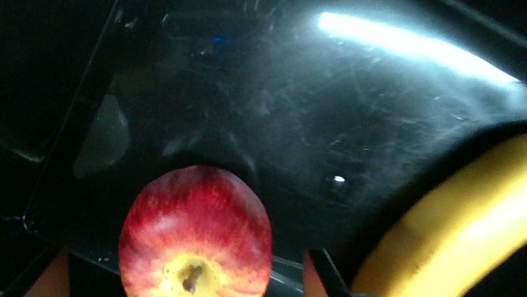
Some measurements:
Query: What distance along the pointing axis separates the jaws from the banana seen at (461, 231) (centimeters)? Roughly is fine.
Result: About 2 cm along the axis.
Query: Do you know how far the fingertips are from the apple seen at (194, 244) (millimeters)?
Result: roughly 14 mm
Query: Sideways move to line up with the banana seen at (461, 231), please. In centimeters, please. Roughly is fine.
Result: Something like 13 cm to the right.
